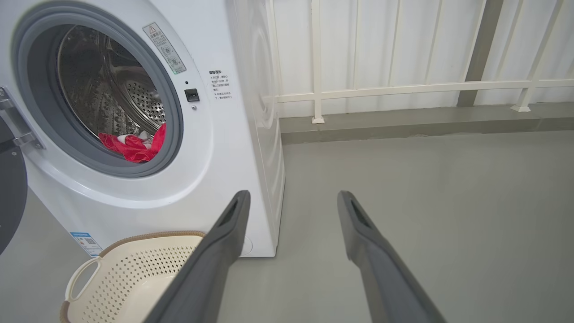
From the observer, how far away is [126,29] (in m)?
0.354

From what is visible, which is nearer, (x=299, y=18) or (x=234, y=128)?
(x=234, y=128)

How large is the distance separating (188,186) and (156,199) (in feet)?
0.348

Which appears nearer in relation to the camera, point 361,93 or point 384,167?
point 384,167

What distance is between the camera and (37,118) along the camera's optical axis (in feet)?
1.482

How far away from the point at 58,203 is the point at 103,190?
14.6 centimetres

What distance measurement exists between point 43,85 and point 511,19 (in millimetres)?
1953

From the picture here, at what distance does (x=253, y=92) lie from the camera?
46.5 centimetres

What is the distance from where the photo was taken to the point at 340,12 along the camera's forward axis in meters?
1.123

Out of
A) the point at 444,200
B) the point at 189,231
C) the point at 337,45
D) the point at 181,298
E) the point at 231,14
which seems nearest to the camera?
the point at 181,298

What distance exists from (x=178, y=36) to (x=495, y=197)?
1.069m

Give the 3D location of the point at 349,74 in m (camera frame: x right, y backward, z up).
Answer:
(0.379, -1.283, 0.621)

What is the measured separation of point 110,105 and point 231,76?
25.13 inches

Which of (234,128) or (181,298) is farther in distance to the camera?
(234,128)

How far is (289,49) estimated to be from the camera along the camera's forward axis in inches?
48.51

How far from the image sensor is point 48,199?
0.560m

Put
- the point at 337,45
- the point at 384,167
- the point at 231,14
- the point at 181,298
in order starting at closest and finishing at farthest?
the point at 181,298, the point at 231,14, the point at 384,167, the point at 337,45

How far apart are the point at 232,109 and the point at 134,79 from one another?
1.963ft

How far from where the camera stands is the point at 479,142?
1.106m

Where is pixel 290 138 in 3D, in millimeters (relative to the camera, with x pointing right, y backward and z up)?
(30, -1313, 247)

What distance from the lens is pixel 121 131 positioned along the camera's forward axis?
2.427ft

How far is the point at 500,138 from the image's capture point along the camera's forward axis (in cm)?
111.7

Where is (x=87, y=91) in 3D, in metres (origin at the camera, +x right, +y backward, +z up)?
(-0.618, -0.667, 0.279)
